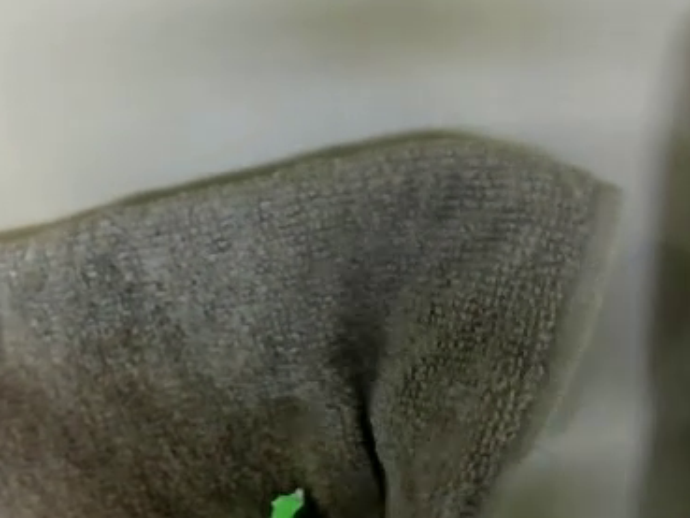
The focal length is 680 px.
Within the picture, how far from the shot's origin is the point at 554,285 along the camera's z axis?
0.388 ft

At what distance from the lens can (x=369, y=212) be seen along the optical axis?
126 millimetres

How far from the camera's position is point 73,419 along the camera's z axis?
13.7 cm

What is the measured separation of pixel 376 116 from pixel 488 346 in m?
0.05

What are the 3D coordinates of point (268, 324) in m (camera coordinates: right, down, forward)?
(-0.015, 0.013, 0.131)

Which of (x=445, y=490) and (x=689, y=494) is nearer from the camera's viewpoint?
(x=445, y=490)

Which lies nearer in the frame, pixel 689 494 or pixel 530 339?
pixel 530 339

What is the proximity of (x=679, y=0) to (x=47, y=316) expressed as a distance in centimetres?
14.9

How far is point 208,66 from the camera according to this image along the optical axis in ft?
0.43

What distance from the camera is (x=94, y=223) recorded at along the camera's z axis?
0.430ft

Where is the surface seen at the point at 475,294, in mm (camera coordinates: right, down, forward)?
(24, 6, 122)

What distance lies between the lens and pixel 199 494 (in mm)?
137

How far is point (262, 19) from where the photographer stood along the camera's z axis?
0.428ft

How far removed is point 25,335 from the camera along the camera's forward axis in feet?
0.44

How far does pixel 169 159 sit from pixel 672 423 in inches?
4.92

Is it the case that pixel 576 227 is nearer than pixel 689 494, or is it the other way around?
pixel 576 227

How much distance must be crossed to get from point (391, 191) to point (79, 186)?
0.07 metres

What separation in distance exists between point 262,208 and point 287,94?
2.4cm

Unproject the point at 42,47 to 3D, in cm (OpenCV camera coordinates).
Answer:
(-6.3, -4.7, 13.3)

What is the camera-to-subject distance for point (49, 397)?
0.448 ft

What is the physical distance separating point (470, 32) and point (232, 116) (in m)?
0.05
